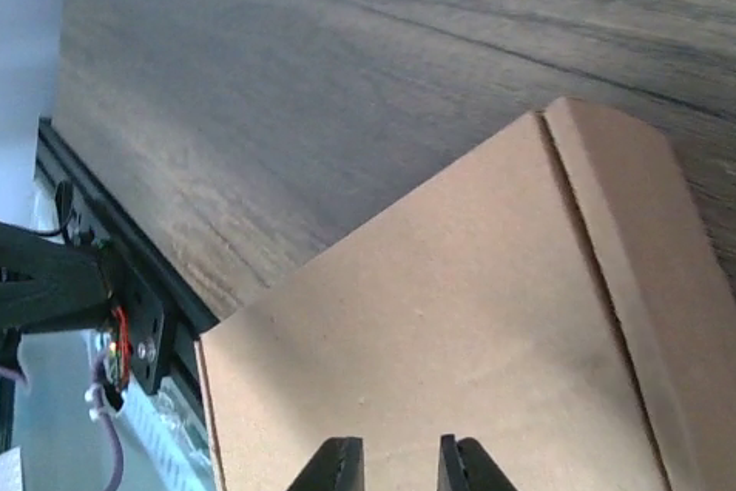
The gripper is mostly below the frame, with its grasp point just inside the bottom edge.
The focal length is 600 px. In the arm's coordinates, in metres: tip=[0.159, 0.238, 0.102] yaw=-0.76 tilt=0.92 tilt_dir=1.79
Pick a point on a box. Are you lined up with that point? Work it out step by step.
Box: pixel (536, 304)
Where the gripper would land if lowered vertically: (544, 427)
Offset right in the image ≈ -0.001 m
Offset up in the image ≈ 0.025 m
Image right, in the arm's axes = (cos(yaw), sin(yaw)) = (cos(-0.76), sin(-0.76)) = (0.725, -0.689)
Image up, in the arm's axes = (-sin(yaw), cos(yaw)) = (0.689, 0.725)
Move = offset right × image right + offset up × image up = -0.001 × (0.725, -0.689) + 0.025 × (0.689, 0.725) = (0.017, 0.019) m
New position = tip + move = (0.159, 0.238) + (0.017, 0.019) = (0.176, 0.257) m
Length of the move = √(0.017² + 0.019²) = 0.025 m
Lined up (within 0.02 m)? 0.025 ≥ 0.02, so no
